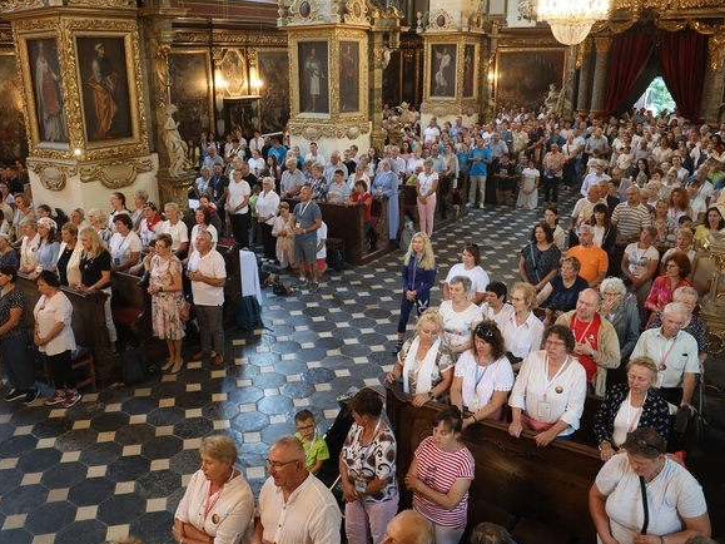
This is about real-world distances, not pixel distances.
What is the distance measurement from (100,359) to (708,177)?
34.3 ft

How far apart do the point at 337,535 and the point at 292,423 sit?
10.8 ft

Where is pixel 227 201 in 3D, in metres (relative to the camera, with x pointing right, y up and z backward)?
(-2.48, 1.30, -11.47)

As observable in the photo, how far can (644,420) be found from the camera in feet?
14.3

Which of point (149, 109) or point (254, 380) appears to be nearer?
point (254, 380)

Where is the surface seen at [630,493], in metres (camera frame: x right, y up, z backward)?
(1.51, -1.25, -3.69)

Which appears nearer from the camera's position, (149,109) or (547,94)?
(149,109)

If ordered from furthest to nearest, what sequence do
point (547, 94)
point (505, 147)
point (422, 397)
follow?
point (547, 94) > point (505, 147) > point (422, 397)

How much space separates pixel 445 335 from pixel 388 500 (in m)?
1.80

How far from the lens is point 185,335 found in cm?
803

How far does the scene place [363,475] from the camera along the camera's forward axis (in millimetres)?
4142

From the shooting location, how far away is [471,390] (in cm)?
482

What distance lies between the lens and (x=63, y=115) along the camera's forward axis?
9.10 m

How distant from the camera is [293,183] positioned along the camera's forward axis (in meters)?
12.4

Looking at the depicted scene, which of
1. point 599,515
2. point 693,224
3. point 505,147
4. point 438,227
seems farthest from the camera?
point 505,147

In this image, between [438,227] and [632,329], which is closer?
[632,329]

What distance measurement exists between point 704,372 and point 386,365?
3.41 metres

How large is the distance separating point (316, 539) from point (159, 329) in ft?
15.0

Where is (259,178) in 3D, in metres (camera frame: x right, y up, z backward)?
(-2.22, 2.01, -13.50)

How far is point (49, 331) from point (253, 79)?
16.4 meters

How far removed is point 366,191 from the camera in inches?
438

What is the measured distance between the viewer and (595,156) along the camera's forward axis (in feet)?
56.9

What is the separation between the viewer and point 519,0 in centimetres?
2337
